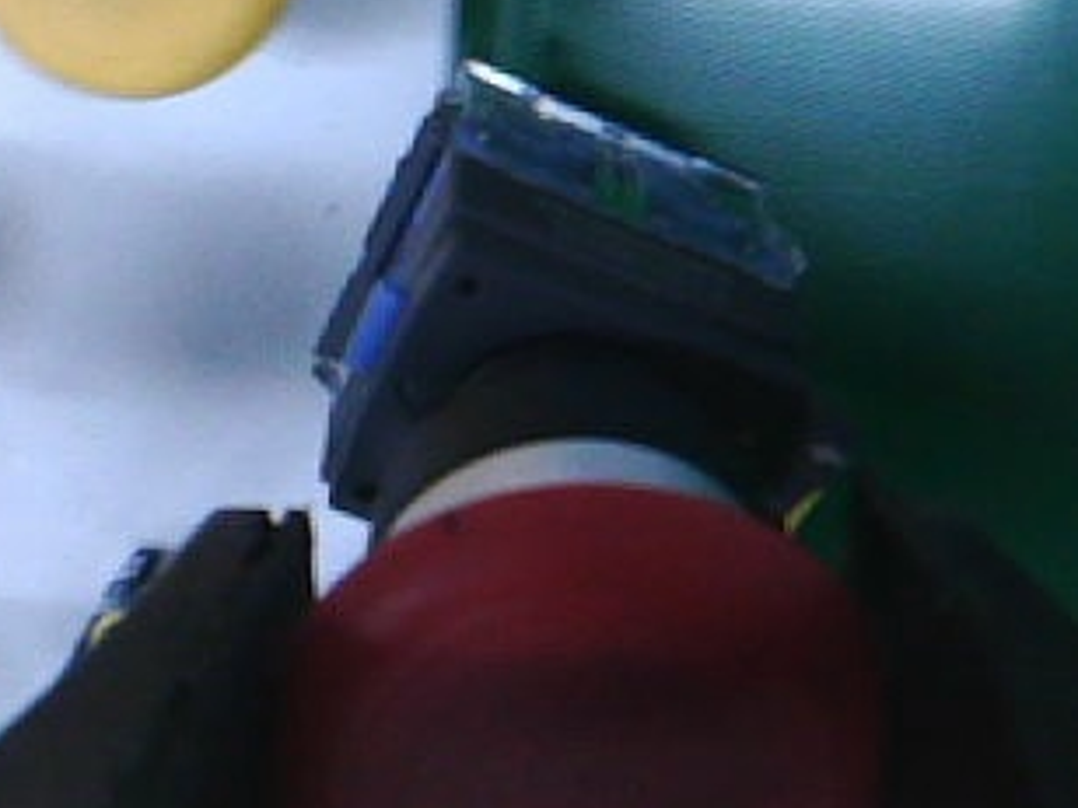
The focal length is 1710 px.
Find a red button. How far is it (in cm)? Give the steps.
Location: (586, 736)
Endpoints: (285, 741), (880, 741)
Apparent size = 880 - 285 = 595 px
Actual size ≈ 3.6 cm
Depth = focal length · actual size / apparent size = 1710 · 3.6 / 595 = 10.3 cm
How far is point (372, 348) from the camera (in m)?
0.146
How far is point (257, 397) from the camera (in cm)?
27.6
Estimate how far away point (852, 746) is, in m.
0.103
